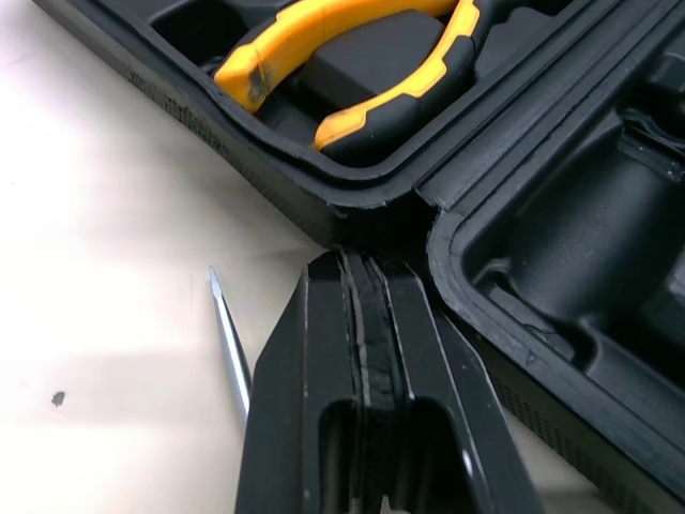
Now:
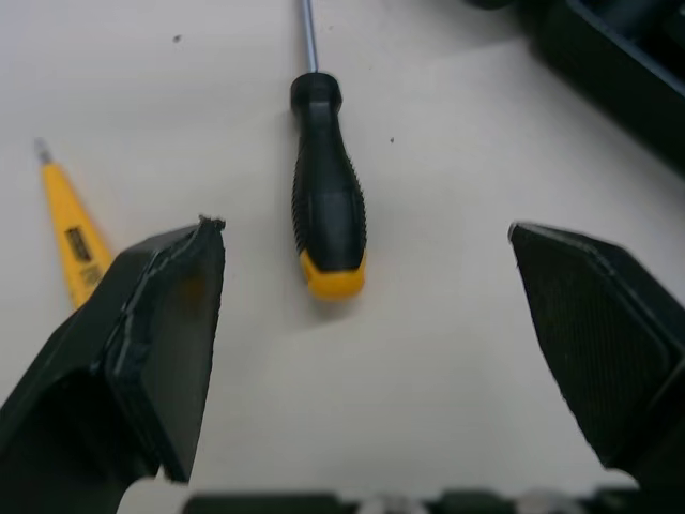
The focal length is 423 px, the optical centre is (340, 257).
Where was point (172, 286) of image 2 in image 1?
on the gripper
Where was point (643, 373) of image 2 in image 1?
on the gripper
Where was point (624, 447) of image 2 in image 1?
on the gripper
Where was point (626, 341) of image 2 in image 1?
on the gripper
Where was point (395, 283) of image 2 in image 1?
out of view
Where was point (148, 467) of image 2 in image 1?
on the gripper
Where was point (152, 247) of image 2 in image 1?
on the gripper
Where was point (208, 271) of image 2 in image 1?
on the gripper
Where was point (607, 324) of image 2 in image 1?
on the gripper
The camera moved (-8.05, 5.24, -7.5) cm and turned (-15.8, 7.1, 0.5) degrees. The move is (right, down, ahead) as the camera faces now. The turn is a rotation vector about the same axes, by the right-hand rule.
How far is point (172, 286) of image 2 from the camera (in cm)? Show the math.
Same point in image 1: it moves with the camera, so can't triangulate
Estimated depth ≈ 6.7 cm
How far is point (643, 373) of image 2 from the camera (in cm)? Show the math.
Same point in image 1: it moves with the camera, so can't triangulate
Estimated depth ≈ 5.9 cm
